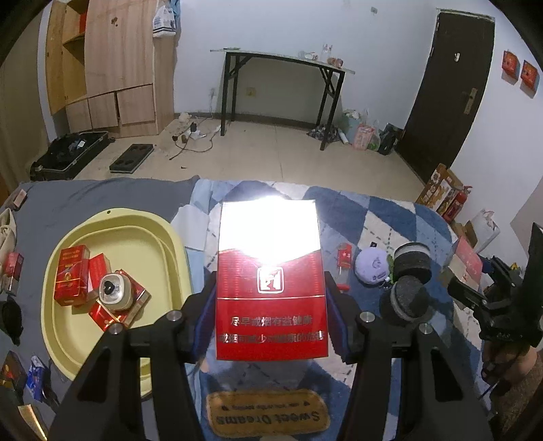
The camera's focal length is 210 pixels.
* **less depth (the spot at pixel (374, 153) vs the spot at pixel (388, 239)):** The spot at pixel (388, 239).
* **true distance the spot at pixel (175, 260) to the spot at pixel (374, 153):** 2.12 metres.
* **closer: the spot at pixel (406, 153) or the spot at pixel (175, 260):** The spot at pixel (175, 260).
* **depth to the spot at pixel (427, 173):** 1.54 metres.
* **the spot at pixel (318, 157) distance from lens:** 1.59 metres.
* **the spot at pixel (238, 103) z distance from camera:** 1.76 metres.
